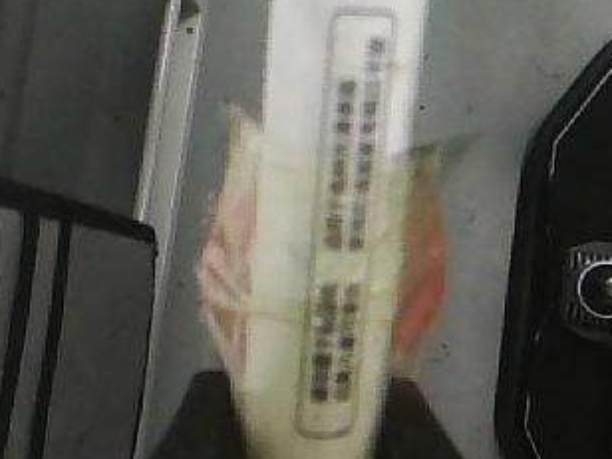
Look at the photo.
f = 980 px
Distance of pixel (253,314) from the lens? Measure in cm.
Approximately 9.8 cm.
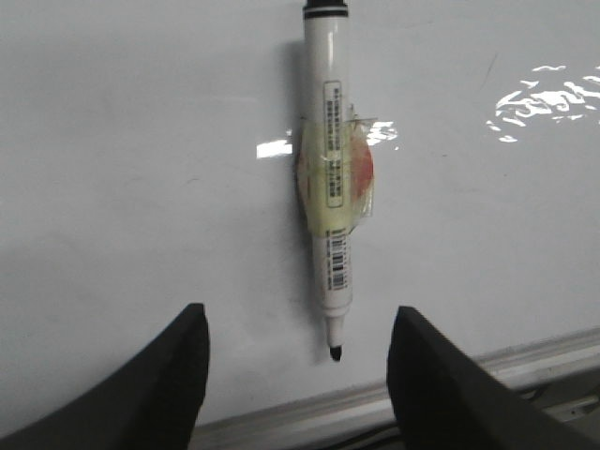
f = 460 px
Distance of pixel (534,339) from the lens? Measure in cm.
Approximately 22.3 cm.
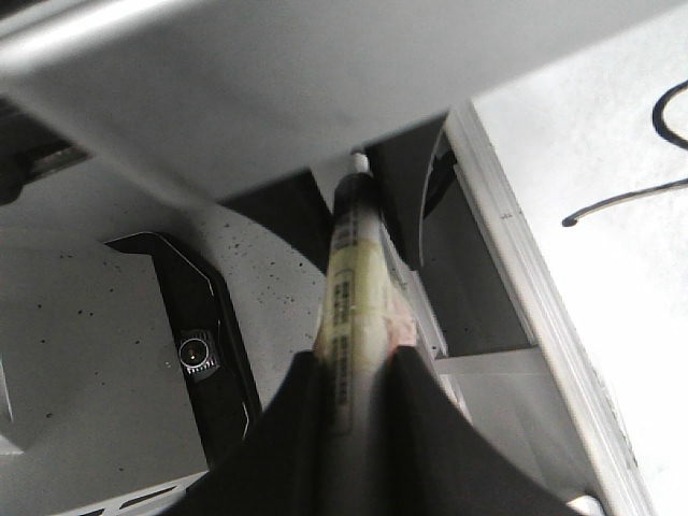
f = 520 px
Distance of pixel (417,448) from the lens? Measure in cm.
Approximately 7.6 cm.
